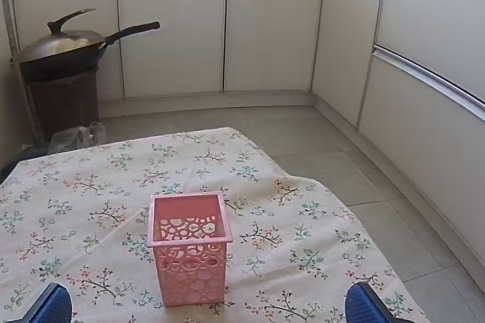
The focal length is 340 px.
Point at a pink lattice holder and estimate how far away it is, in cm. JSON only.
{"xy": [181, 269], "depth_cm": 32.3}
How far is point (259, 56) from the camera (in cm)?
128.1
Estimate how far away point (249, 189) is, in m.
0.518
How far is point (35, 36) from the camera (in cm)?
102.9
